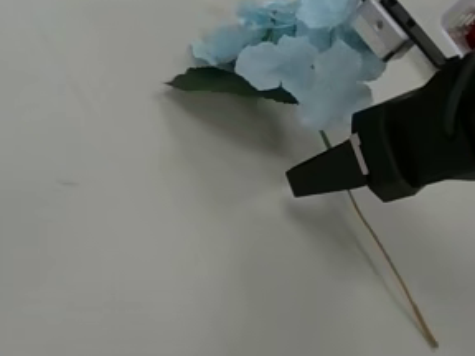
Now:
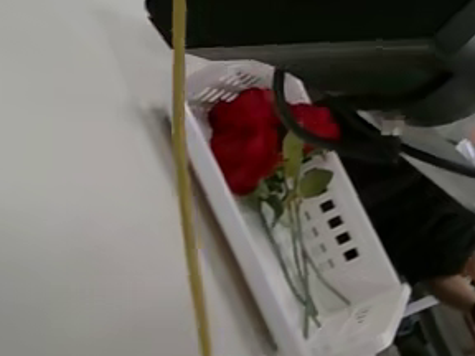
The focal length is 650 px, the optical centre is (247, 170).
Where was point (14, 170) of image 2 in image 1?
hidden
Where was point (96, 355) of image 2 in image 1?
[415, 263]
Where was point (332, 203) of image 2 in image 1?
out of view
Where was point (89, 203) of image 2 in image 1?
hidden
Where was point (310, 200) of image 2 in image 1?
out of view
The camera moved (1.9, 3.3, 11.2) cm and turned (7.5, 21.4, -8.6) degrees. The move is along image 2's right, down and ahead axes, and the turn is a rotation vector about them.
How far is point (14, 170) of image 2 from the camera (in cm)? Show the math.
Match in image 1: hidden, so can't triangulate
Depth ≈ 45.5 cm
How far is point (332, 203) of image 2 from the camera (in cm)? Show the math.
Match in image 1: out of view, so can't triangulate
Depth ≈ 90.9 cm
